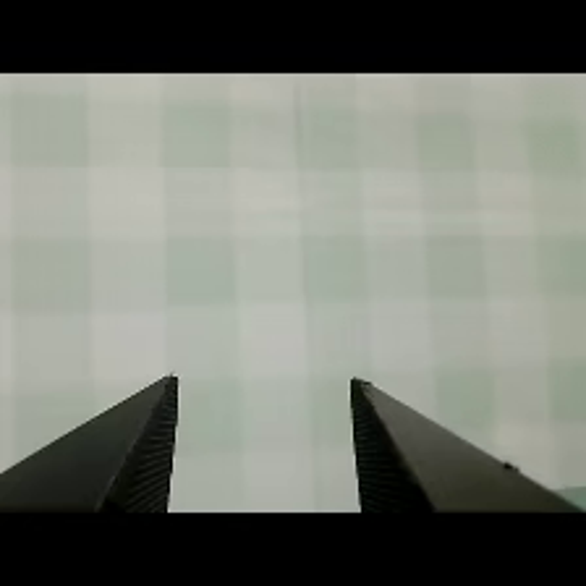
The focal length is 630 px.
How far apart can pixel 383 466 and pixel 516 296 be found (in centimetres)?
31.8

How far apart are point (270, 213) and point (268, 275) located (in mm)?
36

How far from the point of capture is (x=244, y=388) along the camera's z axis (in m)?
0.341

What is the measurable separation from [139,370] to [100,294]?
45 mm

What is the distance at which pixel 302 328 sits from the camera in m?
0.352

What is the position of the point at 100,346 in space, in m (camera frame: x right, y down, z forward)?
(-0.089, 0.023, 0.326)

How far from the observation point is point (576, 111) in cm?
40.7

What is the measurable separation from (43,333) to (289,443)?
142 mm

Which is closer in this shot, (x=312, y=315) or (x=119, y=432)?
(x=119, y=432)

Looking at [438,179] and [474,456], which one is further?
[438,179]

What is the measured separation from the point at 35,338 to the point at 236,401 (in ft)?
0.358

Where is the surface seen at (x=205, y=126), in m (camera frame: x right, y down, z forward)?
(-0.038, -0.098, 0.349)

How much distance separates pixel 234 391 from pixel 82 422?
0.080 meters

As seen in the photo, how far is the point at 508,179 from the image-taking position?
1.283 ft

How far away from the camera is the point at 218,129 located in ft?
1.152

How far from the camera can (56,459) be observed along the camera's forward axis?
0.083 meters

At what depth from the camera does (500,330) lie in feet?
1.247

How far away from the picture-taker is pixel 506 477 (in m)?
0.080

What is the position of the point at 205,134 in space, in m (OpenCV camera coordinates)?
(-0.038, -0.094, 0.349)

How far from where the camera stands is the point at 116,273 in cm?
33.1

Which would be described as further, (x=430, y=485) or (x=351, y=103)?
(x=351, y=103)
